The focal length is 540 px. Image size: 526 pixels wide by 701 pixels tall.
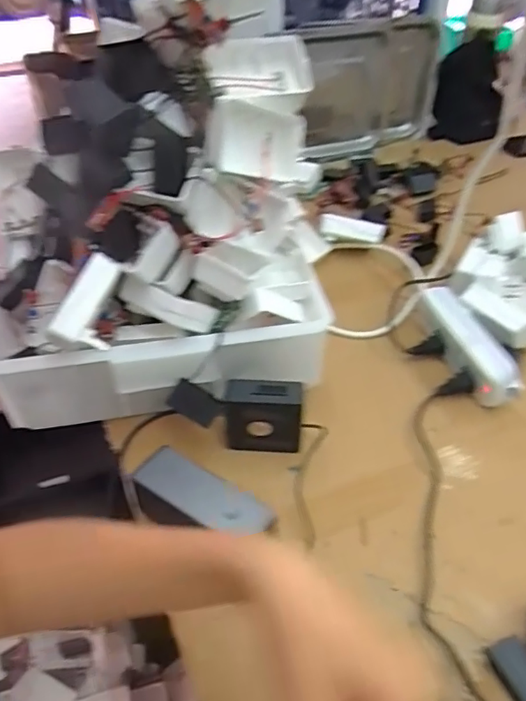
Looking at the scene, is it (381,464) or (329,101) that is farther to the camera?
(329,101)

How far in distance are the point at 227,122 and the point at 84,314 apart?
207mm

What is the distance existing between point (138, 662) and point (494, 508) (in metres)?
0.71

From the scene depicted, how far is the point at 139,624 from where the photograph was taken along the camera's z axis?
90.8 centimetres

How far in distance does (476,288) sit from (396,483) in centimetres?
28.2

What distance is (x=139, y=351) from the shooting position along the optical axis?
1.679 feet

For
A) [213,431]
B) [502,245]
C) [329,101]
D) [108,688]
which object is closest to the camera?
[213,431]

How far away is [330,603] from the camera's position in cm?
26.4

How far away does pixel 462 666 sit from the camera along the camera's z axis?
0.38 m

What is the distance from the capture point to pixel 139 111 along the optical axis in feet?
1.63

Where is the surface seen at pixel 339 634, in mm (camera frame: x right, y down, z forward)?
(39, 144, 258)

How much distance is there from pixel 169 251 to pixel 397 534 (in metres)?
0.33

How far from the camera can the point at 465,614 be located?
0.41 meters

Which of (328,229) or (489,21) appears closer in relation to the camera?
(328,229)

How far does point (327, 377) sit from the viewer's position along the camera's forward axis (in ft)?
2.01

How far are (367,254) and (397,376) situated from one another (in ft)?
0.82

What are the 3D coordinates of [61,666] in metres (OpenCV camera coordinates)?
(-0.325, 0.512, 0.816)

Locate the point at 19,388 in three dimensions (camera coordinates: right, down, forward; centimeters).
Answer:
(-23.0, 3.8, 50.8)

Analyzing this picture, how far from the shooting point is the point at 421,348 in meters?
0.64

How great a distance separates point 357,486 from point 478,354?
205mm

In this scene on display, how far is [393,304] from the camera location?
0.70 metres

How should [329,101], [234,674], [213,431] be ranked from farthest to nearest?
[329,101]
[213,431]
[234,674]

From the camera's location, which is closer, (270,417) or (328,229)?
(270,417)
